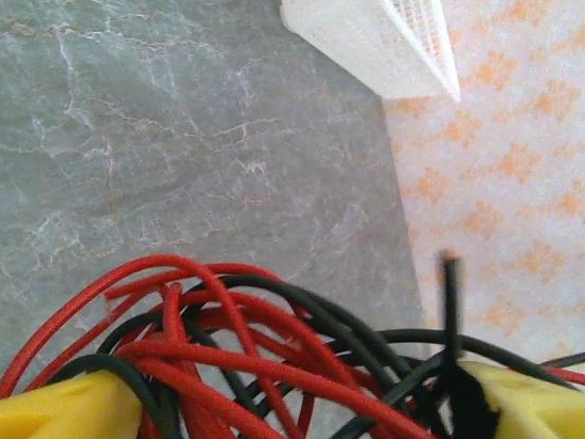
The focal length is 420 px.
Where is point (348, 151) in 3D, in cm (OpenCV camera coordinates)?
(6.4, -7.8, 48.4)

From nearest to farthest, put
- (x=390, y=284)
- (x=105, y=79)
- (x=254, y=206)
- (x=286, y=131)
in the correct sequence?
(x=105, y=79), (x=254, y=206), (x=286, y=131), (x=390, y=284)

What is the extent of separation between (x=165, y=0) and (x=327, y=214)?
8.77 inches

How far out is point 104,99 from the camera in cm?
21.8

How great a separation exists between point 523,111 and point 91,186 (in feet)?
1.959

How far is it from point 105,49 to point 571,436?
0.250 meters

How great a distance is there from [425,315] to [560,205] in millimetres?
238

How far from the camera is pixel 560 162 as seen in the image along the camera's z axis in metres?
0.572

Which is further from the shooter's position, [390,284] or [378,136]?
[378,136]

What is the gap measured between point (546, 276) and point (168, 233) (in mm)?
546

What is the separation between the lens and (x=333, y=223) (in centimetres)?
41.3

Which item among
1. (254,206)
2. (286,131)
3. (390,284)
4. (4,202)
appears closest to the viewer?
(4,202)

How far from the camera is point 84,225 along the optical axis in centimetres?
19.4

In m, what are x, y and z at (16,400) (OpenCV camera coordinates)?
(-0.050, 0.032, 0.074)

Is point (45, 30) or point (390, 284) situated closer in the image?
point (45, 30)

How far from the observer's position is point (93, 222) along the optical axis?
0.198 metres

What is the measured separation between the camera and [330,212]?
41.2 cm

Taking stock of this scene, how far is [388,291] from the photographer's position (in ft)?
1.638

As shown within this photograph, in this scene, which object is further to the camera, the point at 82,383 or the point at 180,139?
the point at 180,139

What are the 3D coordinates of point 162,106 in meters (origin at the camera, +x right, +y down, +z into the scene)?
(-0.078, -0.068, 0.252)

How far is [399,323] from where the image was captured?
50.9cm

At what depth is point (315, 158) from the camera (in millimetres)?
410

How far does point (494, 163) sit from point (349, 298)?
0.355 metres
